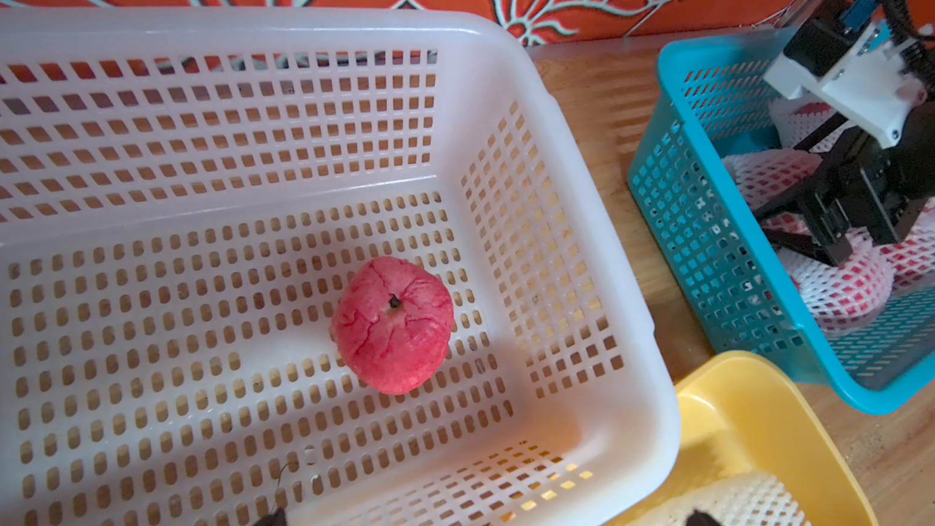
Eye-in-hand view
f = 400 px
A gripper closing on the bare pinkish-red apple at 393,319 needs an opening of about 6.2 centimeters.
The Euclidean distance from the yellow tray at 752,425 to the bare pinkish-red apple at 393,319 measures 27.6 centimeters.
